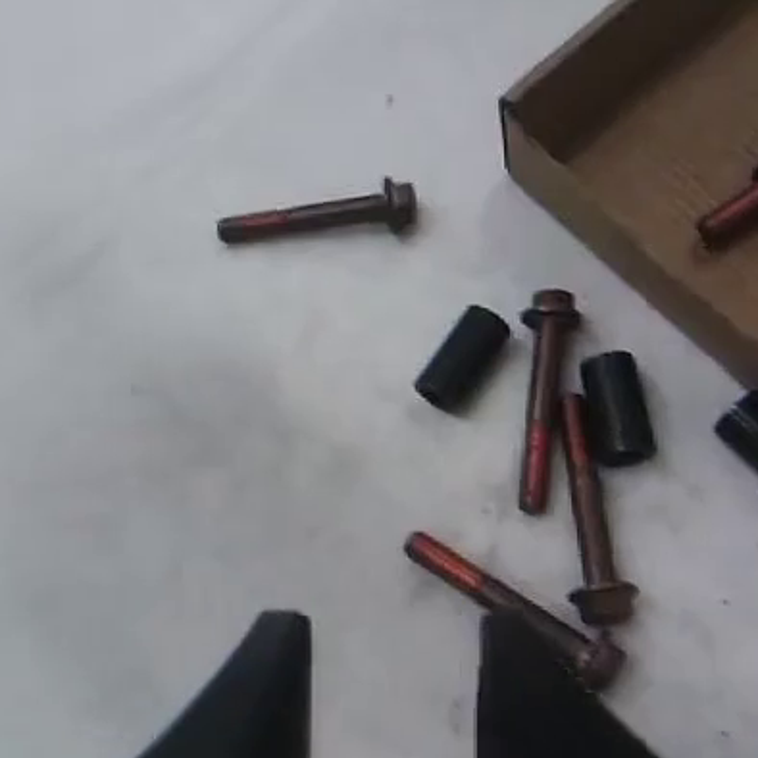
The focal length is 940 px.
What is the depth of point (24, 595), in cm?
31.4
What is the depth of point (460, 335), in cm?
30.9
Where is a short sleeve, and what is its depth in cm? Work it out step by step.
Location: (462, 354)
Opposite edges: (433, 404), (497, 315)
Size in the image = √((497 - 433)² + (404 - 315)²) = 110 px
Actual size ≈ 3.6 cm
Depth = focal length · actual size / size in the image = 940 · 3.6 / 110 = 30.8 cm
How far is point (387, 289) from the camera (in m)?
0.34
